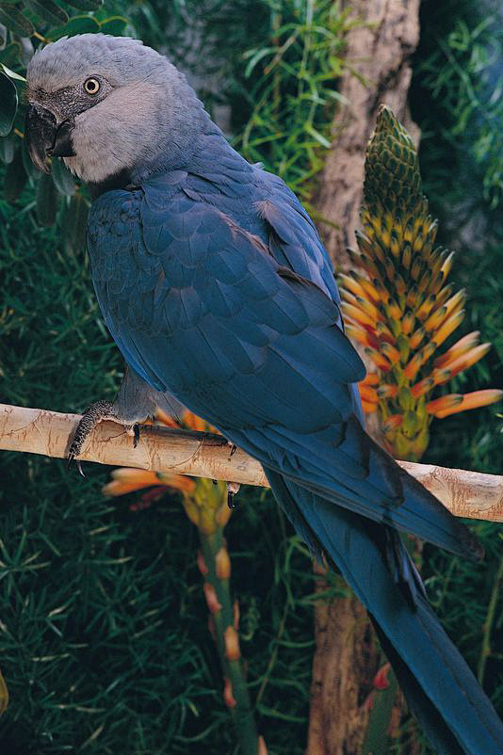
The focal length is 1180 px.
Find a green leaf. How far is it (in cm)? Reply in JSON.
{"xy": [75, 224], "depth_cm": 60.2}
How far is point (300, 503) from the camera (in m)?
0.507
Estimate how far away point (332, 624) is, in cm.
65.7
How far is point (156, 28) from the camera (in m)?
0.700
